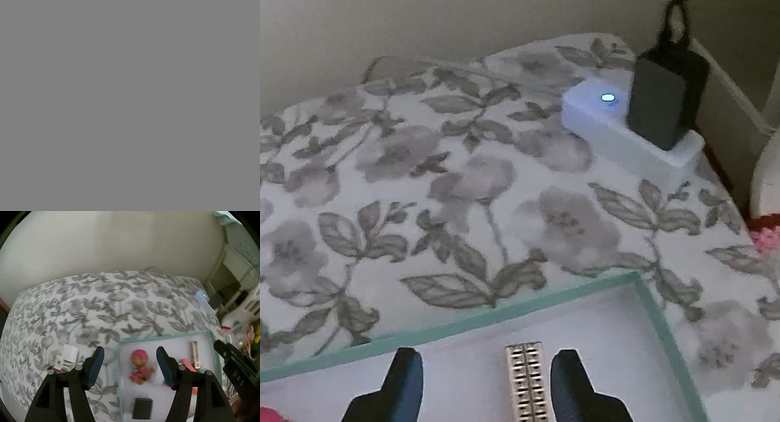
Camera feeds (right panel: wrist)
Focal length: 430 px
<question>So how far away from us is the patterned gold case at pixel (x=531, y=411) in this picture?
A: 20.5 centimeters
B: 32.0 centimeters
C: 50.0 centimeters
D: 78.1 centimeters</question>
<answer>A: 20.5 centimeters</answer>
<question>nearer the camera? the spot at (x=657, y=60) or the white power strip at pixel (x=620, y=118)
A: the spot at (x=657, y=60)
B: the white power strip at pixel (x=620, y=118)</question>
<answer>A: the spot at (x=657, y=60)</answer>
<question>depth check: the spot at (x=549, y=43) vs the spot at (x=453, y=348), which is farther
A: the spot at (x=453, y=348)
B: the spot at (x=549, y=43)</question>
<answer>B: the spot at (x=549, y=43)</answer>
